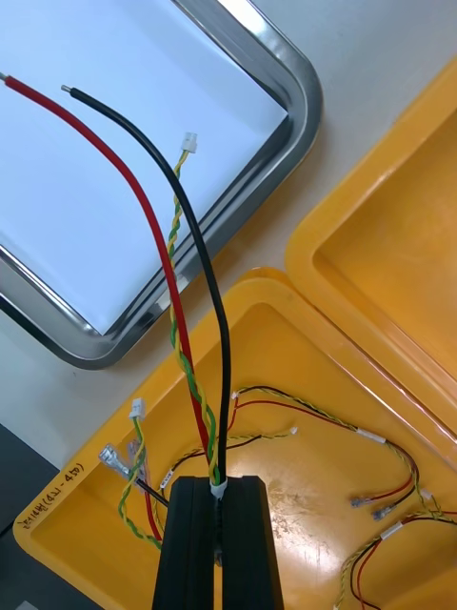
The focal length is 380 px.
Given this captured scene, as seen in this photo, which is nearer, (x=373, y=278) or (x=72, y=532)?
(x=373, y=278)

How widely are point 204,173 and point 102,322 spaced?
0.140 meters

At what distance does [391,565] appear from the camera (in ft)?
1.105

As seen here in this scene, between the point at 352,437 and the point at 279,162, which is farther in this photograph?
the point at 352,437

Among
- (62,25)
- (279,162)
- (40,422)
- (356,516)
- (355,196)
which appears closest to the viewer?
(355,196)

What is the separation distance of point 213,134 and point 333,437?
247 millimetres

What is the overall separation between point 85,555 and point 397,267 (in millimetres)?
350

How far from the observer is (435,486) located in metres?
0.306

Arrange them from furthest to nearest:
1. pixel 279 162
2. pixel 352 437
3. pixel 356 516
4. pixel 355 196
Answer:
pixel 356 516 > pixel 352 437 > pixel 279 162 > pixel 355 196

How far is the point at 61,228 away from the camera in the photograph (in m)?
0.282

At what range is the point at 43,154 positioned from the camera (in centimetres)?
26.7

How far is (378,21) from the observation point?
0.724 feet

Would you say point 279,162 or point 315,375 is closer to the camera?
point 279,162

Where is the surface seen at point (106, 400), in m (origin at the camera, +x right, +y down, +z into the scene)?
(-0.100, 0.084, 0.329)

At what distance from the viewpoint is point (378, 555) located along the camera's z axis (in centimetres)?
33.5

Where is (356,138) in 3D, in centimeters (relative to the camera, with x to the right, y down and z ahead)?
(8.8, -10.7, 24.1)

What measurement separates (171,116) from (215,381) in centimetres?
19.7

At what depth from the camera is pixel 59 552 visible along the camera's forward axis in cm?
31.2

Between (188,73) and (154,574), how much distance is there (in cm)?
42.2

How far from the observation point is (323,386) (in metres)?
0.293

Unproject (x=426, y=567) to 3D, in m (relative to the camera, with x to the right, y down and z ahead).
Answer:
(0.184, 0.235, 0.332)

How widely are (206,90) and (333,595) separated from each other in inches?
17.66

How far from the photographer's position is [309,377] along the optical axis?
29.2 centimetres
